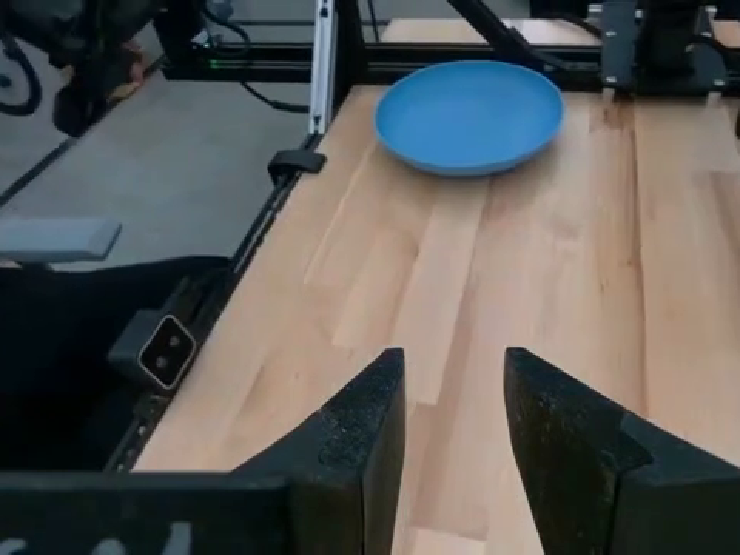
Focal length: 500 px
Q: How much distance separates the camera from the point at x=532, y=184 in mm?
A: 466
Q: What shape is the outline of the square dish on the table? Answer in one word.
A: Round
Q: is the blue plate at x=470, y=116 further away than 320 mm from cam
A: yes
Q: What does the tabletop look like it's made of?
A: Light-coloured wood planks
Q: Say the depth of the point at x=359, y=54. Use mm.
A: 615
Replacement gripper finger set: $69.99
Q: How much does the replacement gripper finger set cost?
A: The replacement gripper finger set costs $69.99.
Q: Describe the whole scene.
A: A gripper with two dark fingers points over a workbench, where a round, shallow dish sits near the far edge. Black metal framing and cables surround the bench, and a grey floor shows on the left. Part of a seated person's dark clothing seems to be visible at the left edge.
